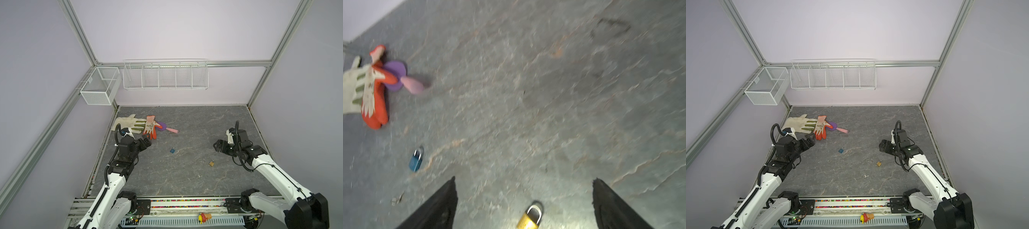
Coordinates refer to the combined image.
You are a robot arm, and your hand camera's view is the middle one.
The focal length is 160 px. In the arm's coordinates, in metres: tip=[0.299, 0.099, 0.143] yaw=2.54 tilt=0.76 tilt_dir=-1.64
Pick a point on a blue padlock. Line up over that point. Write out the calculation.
Blue padlock: at (416, 160)
Going straight down, the gripper lands at: (565, 153)
Gap right in the picture ~ -0.308 m
Gap up in the picture ~ -0.031 m
Picture right, in the arm's axes = (cos(yaw), sin(yaw)) = (cos(2.54), sin(2.54)) = (-0.824, 0.566)
Picture up, in the arm's axes = (-sin(yaw), cos(yaw)) = (-0.566, -0.824)
Move = gap right * picture right + gap up * picture up = -0.308 * (-0.824, 0.566) + (-0.031) * (-0.566, -0.824) = (0.271, -0.149) m
Goal = tip + move = (0.299, 0.099) + (0.271, -0.149) = (0.570, -0.050) m
Distance to move = sqrt(0.271**2 + (-0.149)**2) = 0.309 m
Already lined up (within 0.02 m)? 0.309 >= 0.02, so no
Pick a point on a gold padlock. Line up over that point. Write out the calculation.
Gold padlock: at (529, 222)
Going straight down, the gripper lands at: (565, 153)
Gap right in the picture ~ -0.050 m
Gap up in the picture ~ -0.085 m
Picture right, in the arm's axes = (cos(yaw), sin(yaw)) = (cos(2.54), sin(2.54)) = (-0.824, 0.566)
Picture up, in the arm's axes = (-sin(yaw), cos(yaw)) = (-0.566, -0.824)
Move = gap right * picture right + gap up * picture up = -0.050 * (-0.824, 0.566) + (-0.085) * (-0.566, -0.824) = (0.089, 0.042) m
Goal = tip + move = (0.299, 0.099) + (0.089, 0.042) = (0.388, 0.141) m
Distance to move = sqrt(0.089**2 + 0.042**2) = 0.098 m
Already lined up (within 0.02 m)? 0.098 >= 0.02, so no
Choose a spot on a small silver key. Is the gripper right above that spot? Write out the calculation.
Small silver key: at (397, 199)
Going straight down, the gripper lands at: (565, 153)
Gap right in the picture ~ -0.374 m
Gap up in the picture ~ -0.115 m
Picture right, in the arm's axes = (cos(yaw), sin(yaw)) = (cos(2.54), sin(2.54)) = (-0.824, 0.566)
Picture up, in the arm's axes = (-sin(yaw), cos(yaw)) = (-0.566, -0.824)
Move = gap right * picture right + gap up * picture up = -0.374 * (-0.824, 0.566) + (-0.115) * (-0.566, -0.824) = (0.373, -0.117) m
Goal = tip + move = (0.299, 0.099) + (0.373, -0.117) = (0.672, -0.018) m
Distance to move = sqrt(0.373**2 + (-0.117)**2) = 0.391 m
Lined up (within 0.02 m)? 0.391 >= 0.02, so no
